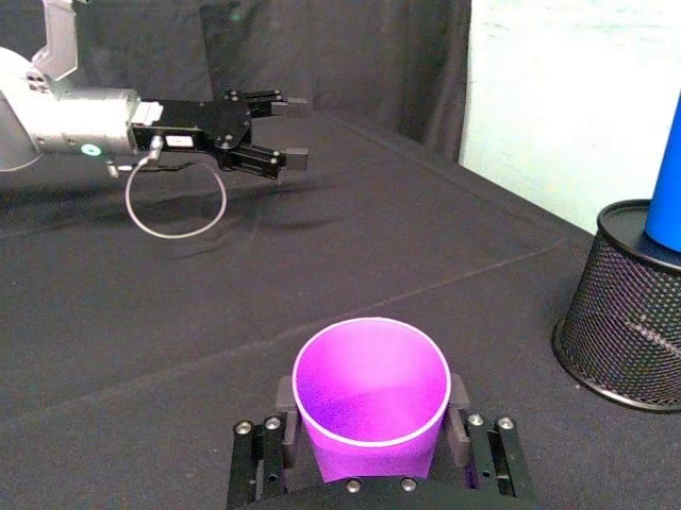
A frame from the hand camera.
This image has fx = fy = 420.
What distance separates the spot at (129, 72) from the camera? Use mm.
The spot at (129, 72) appears at a camera distance of 685 mm.
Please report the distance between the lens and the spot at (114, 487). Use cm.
The camera is separated from the spot at (114, 487) by 21.0 cm.
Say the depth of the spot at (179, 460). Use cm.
In this image, the depth of the spot at (179, 460) is roughly 22.2 cm.
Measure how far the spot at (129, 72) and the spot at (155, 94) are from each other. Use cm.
A straight line from the spot at (129, 72) to the spot at (155, 94) would be 5.0 cm long.
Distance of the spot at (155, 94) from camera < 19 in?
no
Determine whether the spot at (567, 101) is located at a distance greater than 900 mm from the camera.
no
